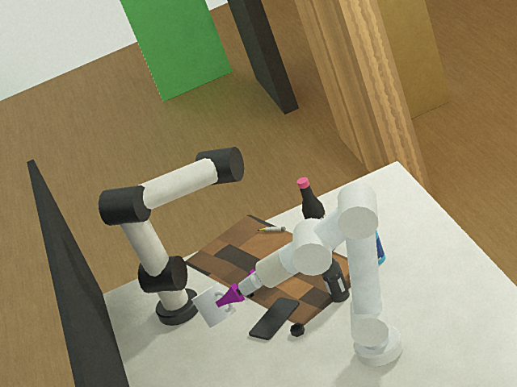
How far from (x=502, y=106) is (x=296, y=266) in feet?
9.708

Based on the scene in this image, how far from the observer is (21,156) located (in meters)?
6.319

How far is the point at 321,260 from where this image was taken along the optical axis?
7.646ft

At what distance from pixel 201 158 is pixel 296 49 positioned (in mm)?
3552

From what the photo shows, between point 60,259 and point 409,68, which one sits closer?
point 60,259

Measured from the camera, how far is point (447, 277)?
8.888 ft

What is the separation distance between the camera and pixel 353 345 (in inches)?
102.86

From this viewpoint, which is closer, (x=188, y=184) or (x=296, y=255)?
(x=296, y=255)

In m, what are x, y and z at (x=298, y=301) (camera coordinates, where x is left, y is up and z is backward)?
(-0.105, -0.286, -2.810)

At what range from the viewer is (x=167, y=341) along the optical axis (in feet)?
9.410

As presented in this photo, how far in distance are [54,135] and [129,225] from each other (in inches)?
149.98

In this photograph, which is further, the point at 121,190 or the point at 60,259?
the point at 121,190

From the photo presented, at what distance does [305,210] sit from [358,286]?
1.670ft

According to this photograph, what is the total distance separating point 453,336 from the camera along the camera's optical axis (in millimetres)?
2524

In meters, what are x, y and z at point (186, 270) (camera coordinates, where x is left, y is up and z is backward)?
(0.197, -0.210, -2.911)

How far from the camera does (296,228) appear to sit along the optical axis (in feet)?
7.818

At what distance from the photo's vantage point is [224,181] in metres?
2.864
